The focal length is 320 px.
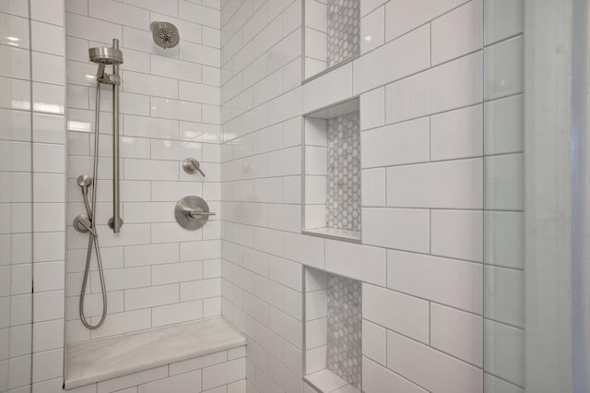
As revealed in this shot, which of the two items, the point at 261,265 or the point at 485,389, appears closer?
the point at 485,389

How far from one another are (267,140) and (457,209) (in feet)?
3.06

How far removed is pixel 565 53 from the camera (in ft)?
1.37

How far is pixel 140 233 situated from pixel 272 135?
96 cm

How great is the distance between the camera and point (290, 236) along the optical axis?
4.25 feet

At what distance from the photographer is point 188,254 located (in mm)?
1892

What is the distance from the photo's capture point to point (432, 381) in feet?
2.50

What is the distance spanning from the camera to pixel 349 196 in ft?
3.87

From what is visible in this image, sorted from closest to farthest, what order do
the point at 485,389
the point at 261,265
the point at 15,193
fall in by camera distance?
the point at 485,389
the point at 15,193
the point at 261,265

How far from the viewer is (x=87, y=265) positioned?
5.16 feet

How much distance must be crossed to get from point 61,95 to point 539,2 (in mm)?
1545

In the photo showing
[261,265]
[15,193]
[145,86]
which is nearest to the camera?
[15,193]

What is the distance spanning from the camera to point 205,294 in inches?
76.1

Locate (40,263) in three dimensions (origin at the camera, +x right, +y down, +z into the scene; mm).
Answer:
(-998, 262, 1248)

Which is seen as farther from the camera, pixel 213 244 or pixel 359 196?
pixel 213 244

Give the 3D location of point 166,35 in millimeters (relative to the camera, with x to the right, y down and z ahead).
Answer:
(-679, -849, 1683)

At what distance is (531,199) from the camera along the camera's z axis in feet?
1.53

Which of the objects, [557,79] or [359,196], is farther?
[359,196]

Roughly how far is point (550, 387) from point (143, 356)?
61.6 inches

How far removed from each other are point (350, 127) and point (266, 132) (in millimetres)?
432

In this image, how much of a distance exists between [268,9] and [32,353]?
1.72 meters

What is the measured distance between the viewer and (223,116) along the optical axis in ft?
6.35

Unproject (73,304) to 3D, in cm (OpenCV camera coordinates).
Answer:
(-111, 54, 160)
